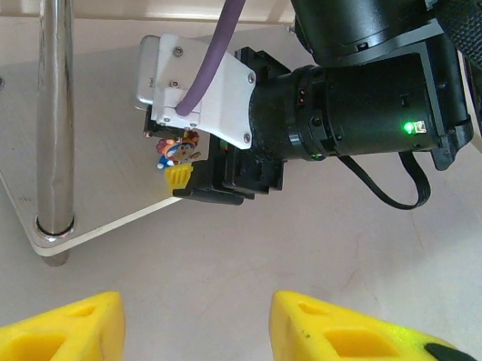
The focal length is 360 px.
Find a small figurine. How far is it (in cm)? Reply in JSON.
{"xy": [177, 152], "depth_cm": 31.0}
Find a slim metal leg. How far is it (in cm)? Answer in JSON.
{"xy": [56, 49], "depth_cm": 14.2}
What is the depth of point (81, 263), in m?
0.328
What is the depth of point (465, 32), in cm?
14.1
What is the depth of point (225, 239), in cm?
38.9
